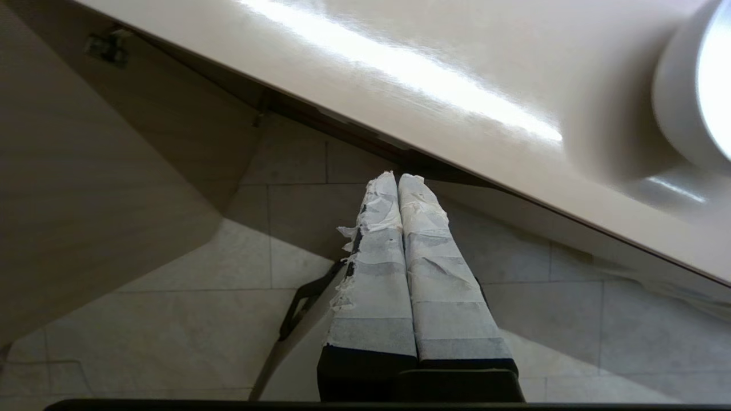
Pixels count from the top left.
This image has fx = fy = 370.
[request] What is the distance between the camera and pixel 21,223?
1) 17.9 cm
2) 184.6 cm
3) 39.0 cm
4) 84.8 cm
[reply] 3)
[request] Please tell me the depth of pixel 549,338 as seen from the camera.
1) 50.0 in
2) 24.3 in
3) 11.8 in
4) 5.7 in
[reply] 1)
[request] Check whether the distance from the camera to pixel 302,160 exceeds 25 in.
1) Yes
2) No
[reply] 1)
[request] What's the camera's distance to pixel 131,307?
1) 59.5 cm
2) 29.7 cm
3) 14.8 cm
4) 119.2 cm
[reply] 4)
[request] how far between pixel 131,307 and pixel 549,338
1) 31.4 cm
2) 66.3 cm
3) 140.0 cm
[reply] 3)
